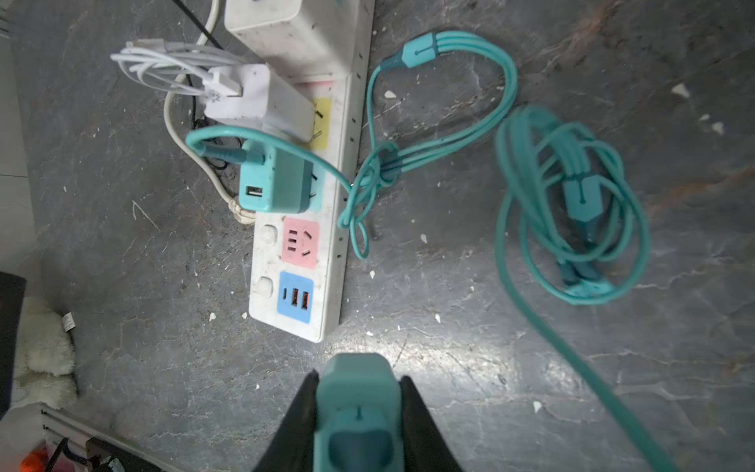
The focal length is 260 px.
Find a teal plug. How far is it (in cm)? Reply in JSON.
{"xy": [358, 397], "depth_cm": 7.4}
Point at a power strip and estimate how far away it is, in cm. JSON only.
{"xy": [300, 243], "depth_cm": 20.7}
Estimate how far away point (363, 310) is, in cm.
22.2
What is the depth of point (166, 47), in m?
0.137
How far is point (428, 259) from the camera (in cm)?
19.7
